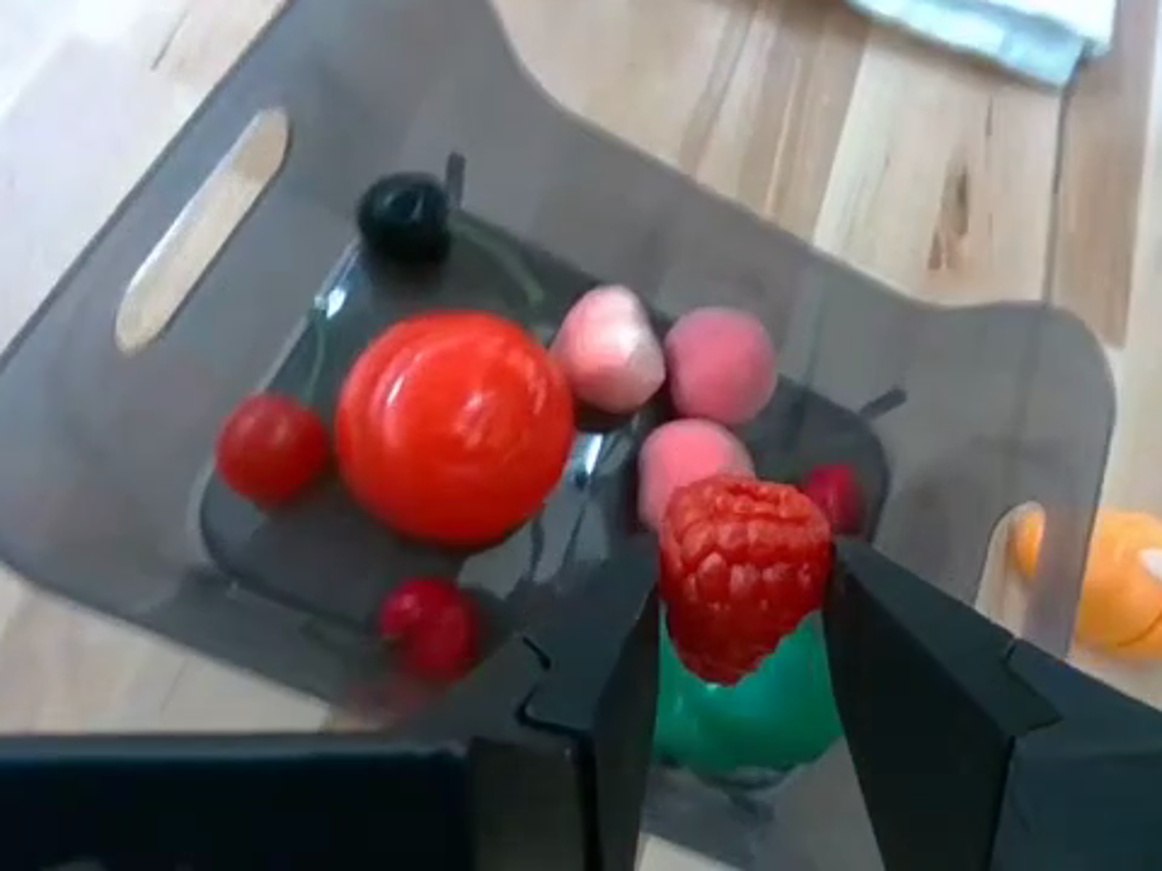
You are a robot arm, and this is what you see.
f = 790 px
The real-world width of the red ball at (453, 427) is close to 0.052 m.
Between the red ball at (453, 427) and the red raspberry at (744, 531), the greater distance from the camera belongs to the red ball.
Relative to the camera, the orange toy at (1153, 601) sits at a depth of 0.237 m.
